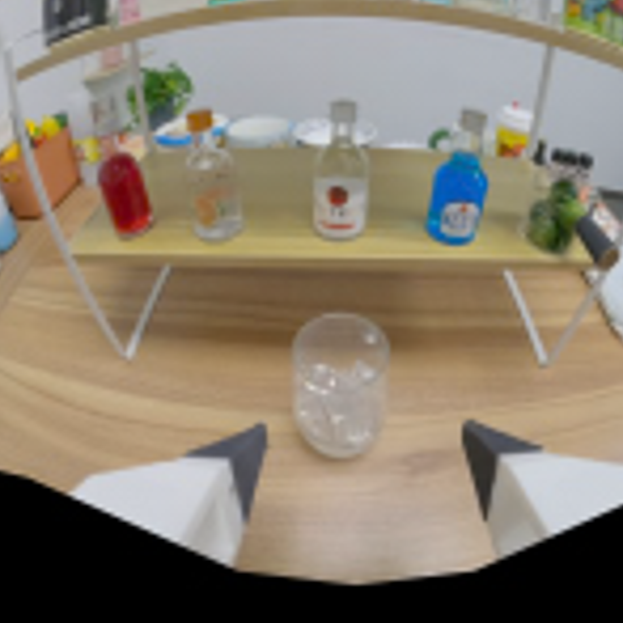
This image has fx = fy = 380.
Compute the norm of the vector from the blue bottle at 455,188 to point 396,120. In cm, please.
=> 190.7 cm
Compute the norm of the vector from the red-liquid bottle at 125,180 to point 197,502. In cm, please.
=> 24.9 cm
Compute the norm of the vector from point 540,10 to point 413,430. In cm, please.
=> 39.9 cm
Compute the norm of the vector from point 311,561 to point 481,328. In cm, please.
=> 31.3 cm
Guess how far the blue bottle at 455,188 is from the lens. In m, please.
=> 0.226 m
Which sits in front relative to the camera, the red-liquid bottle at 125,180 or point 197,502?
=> Point 197,502
